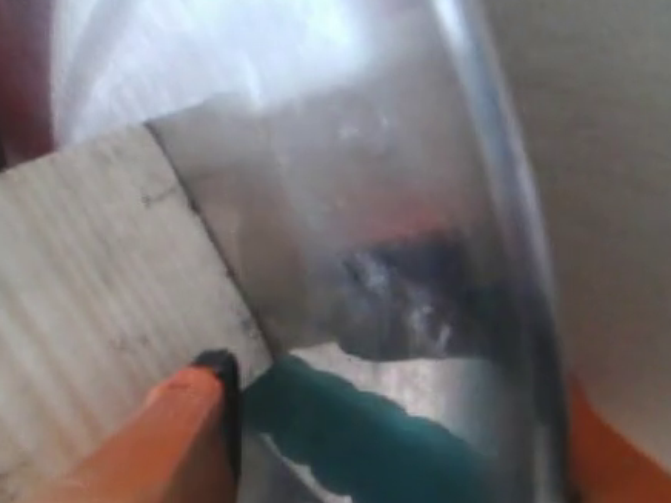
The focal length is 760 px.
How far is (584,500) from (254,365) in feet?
0.223

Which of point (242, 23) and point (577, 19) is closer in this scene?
point (577, 19)

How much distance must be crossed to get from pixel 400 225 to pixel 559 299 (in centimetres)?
2.6

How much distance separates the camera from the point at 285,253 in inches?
5.14

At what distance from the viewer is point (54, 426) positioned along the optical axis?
4.28 inches

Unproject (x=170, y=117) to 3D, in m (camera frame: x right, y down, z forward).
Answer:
(-0.029, -0.024, 0.133)

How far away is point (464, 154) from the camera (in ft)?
0.353

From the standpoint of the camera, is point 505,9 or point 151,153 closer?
point 505,9

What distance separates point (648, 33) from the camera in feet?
0.278

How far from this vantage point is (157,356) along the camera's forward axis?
122 millimetres

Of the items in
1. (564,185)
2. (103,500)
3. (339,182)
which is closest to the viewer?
(103,500)

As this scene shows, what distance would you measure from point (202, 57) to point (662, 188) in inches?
2.95

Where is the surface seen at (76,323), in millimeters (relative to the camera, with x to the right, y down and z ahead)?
(-38, 10, 114)

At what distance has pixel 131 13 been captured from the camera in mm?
131

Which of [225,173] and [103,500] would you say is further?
[225,173]

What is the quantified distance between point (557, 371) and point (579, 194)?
2.7 cm

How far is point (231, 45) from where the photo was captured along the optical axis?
0.121 metres

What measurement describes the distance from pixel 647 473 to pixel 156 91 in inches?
3.87

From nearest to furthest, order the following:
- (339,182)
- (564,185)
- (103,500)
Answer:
(103,500)
(564,185)
(339,182)

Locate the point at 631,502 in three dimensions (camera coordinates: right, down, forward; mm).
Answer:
(30, 25, 77)

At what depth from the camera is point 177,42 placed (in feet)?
0.417

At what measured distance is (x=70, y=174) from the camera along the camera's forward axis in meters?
0.121

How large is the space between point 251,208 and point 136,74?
0.032m
